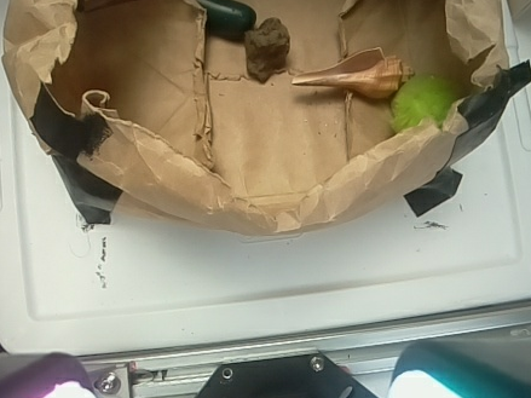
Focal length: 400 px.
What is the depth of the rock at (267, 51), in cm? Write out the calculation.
Physical size ≈ 4.0 cm
Edge pixels: (267, 19), (267, 80)
Size in pixels = 80 - 19 = 61 px
Depth = focal length * physical size / size in pixels = 400 * 4.0 / 61 = 26.2 cm
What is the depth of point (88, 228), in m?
0.289
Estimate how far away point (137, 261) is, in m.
0.286
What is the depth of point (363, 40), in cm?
28.4
